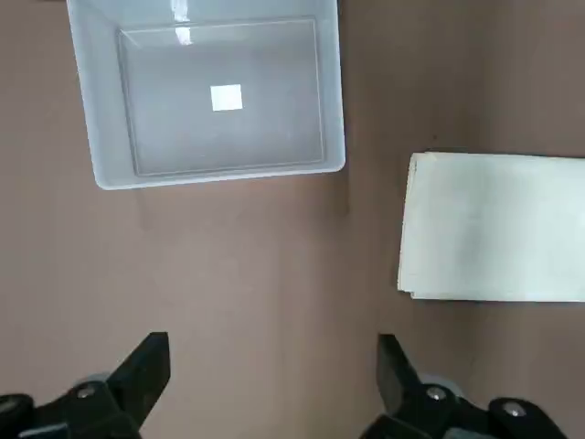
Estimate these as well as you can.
Q: Determine whether pixel (x=296, y=401) is positioned at a distance of less than 40 inches from the camera.
A: Yes
Q: Say the depth of pixel (x=327, y=356).
A: 24 inches
Q: Distance from pixel (x=327, y=356) to the box at (x=216, y=96)?
A: 18 inches
Q: Given pixel (x=127, y=102) and pixel (x=93, y=16), return the one farther from the camera.
A: Pixel (x=127, y=102)
Q: Please report the distance between the lens and the box at (x=216, y=96).
A: 21 inches
Q: What's the depth to pixel (x=547, y=130)?
A: 23 inches
